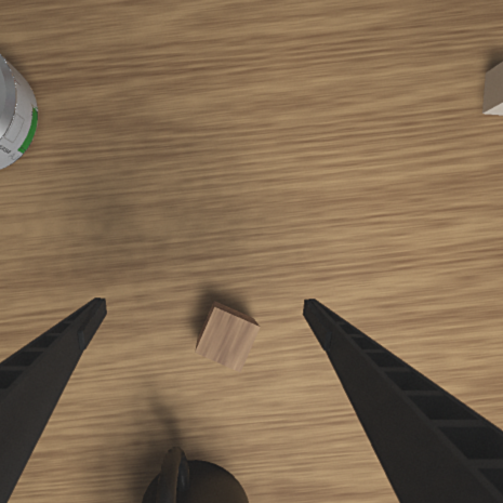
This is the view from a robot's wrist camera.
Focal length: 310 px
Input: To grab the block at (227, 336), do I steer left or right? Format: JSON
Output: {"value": "right"}
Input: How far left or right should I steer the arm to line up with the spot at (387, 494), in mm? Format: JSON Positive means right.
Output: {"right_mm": 134}
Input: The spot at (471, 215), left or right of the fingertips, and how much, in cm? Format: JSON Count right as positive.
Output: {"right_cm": 19.6}
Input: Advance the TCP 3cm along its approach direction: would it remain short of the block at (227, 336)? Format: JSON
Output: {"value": true}
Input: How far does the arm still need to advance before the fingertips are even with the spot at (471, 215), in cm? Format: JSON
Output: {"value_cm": 9.6}
